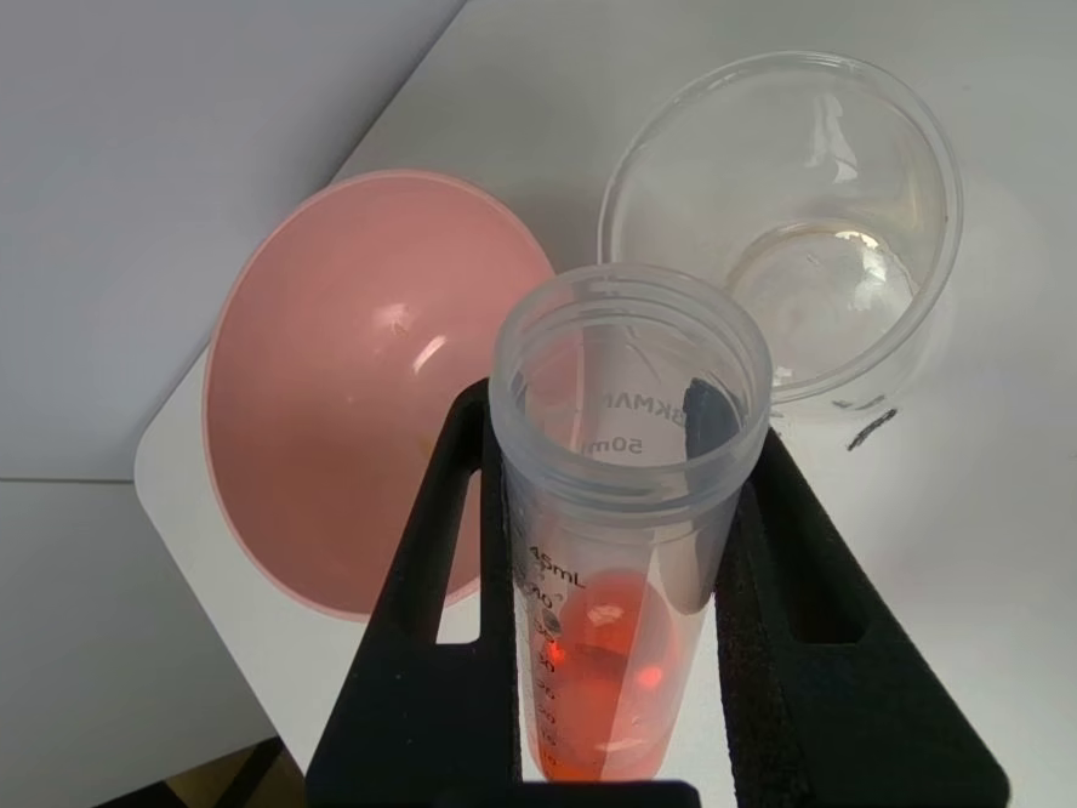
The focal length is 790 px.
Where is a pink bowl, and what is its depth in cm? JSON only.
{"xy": [380, 286], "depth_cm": 30.9}
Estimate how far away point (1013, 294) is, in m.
0.25
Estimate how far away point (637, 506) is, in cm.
9.1
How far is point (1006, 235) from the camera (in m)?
0.25
